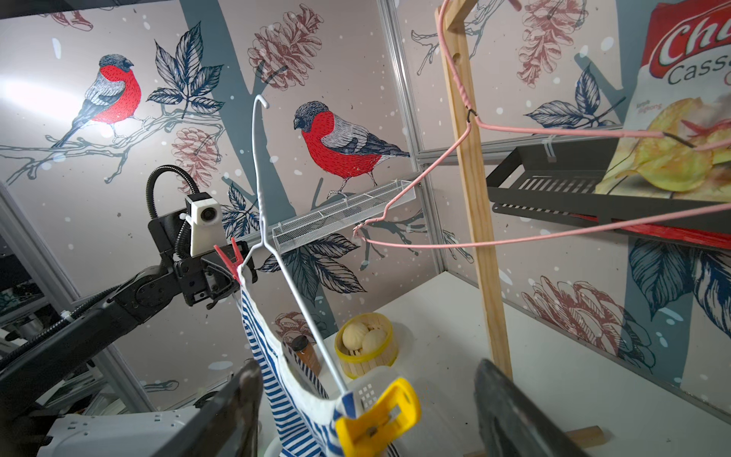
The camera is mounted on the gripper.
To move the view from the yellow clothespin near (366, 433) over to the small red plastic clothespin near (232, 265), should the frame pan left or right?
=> left
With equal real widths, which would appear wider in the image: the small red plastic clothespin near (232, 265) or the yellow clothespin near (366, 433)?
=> the yellow clothespin
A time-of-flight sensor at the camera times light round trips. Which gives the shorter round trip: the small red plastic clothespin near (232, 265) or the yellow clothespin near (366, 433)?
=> the yellow clothespin
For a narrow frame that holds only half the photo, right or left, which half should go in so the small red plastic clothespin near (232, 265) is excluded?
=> right
